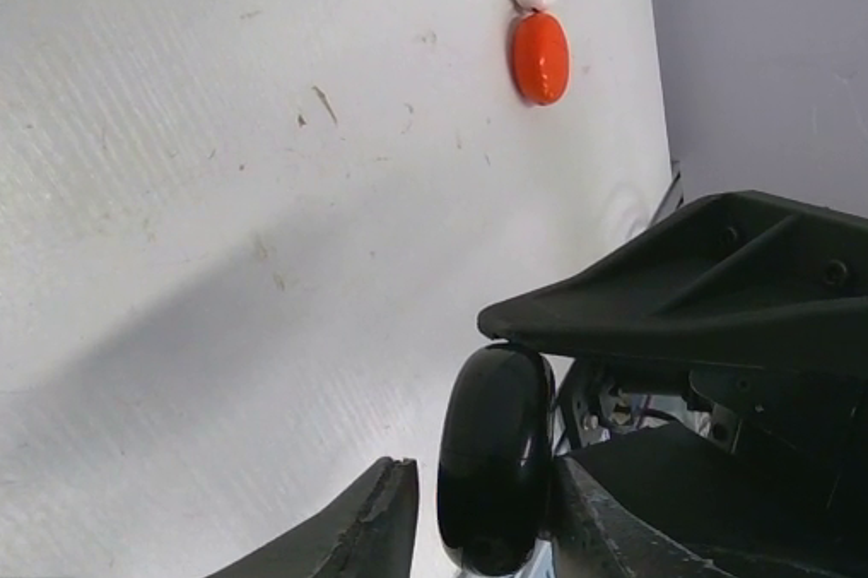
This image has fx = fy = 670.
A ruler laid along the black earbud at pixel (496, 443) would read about 47 millimeters.
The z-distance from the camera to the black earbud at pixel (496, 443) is 126 millimeters.
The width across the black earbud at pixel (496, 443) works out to 22 millimeters.
